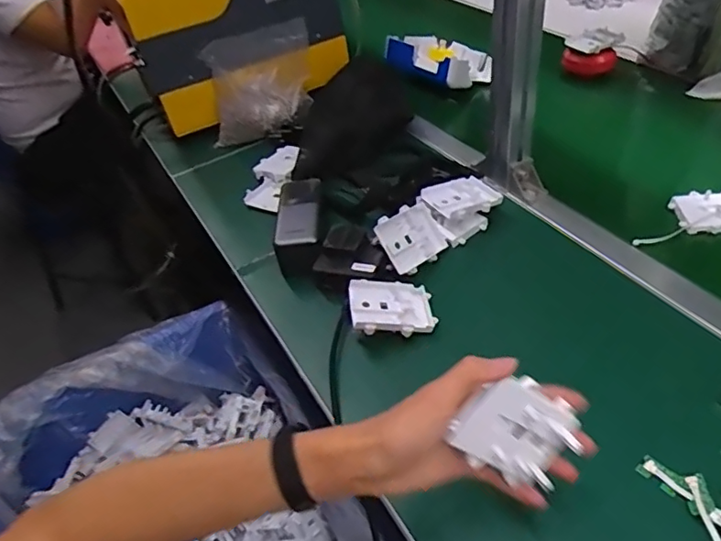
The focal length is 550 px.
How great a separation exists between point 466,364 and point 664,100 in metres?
0.771

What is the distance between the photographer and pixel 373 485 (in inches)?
14.47

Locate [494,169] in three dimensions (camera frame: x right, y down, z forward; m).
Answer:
(0.180, -0.136, 0.731)

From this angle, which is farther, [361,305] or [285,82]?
[285,82]

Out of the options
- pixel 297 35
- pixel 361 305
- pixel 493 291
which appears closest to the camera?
pixel 361 305

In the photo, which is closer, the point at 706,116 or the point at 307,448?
the point at 307,448

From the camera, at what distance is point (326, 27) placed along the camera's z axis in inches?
35.44

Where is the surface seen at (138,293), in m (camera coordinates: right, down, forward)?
(-0.523, 0.055, 1.330)

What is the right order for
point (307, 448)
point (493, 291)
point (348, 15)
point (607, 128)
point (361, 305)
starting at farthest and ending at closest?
point (607, 128) → point (348, 15) → point (493, 291) → point (361, 305) → point (307, 448)

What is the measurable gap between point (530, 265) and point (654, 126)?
1.652 ft

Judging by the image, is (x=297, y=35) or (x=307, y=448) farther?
(x=297, y=35)

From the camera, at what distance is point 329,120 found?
33.23 inches

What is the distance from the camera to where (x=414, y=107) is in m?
0.871

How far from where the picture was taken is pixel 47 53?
113.3cm

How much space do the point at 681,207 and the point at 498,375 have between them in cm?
42.8

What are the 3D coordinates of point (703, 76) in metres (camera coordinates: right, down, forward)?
(0.529, -0.299, 0.826)

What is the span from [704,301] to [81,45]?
1174 millimetres

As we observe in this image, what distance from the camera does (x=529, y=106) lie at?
25.34 inches

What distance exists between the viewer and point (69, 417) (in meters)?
0.789

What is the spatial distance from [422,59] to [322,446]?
2.597ft

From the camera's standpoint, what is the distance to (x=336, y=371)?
0.563 meters

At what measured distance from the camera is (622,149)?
1026 mm

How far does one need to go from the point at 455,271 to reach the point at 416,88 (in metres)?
0.367
